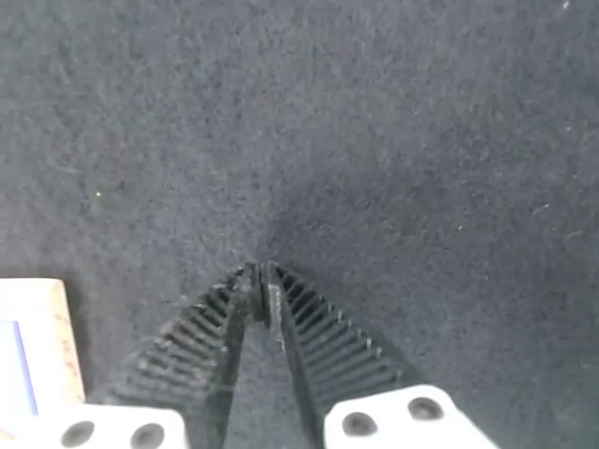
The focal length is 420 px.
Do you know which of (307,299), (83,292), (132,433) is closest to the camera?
(132,433)

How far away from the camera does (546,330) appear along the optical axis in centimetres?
13.1

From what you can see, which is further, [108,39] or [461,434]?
[108,39]

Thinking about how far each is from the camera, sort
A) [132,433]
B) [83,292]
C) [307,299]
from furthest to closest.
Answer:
1. [83,292]
2. [307,299]
3. [132,433]

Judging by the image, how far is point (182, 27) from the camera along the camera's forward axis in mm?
112

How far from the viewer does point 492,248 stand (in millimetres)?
125

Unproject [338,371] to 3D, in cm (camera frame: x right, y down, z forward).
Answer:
(0.9, 3.1, 8.6)

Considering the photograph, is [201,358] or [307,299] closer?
[201,358]

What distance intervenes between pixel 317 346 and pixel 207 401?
1.02 inches

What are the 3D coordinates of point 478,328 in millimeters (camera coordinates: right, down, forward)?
(57, 34, 132)

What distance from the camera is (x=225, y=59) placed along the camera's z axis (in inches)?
4.49

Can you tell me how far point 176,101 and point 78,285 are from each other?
6.4cm

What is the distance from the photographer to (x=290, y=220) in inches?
4.90

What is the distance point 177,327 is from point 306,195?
0.050m

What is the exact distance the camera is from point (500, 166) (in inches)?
4.70

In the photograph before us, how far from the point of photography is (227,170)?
4.77 inches

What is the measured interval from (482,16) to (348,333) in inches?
3.44

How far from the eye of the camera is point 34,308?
128 mm

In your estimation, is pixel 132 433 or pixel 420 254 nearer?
pixel 132 433

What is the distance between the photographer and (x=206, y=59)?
11.4 cm

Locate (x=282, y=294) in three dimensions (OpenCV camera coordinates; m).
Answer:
(-0.003, 0.020, 0.110)

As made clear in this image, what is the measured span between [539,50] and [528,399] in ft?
0.349

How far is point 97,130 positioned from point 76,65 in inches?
0.70
